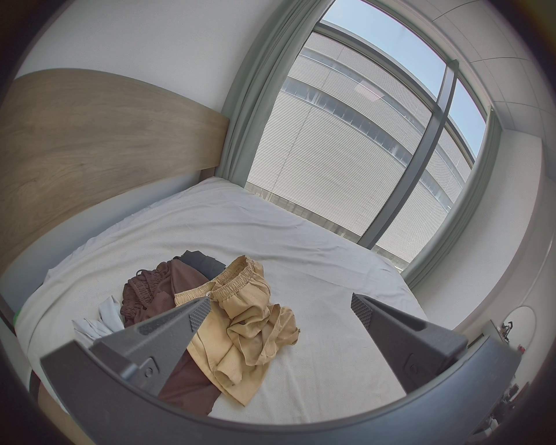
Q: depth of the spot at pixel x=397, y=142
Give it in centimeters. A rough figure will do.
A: 107 centimeters
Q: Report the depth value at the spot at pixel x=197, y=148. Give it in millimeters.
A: 770 millimeters
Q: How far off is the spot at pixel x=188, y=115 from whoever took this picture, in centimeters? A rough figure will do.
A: 57 centimeters
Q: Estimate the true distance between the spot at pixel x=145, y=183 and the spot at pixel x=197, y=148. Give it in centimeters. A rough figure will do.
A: 40 centimeters
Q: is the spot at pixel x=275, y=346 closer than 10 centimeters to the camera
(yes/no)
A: no
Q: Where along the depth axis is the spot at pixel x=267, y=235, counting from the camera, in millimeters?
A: 783 millimeters
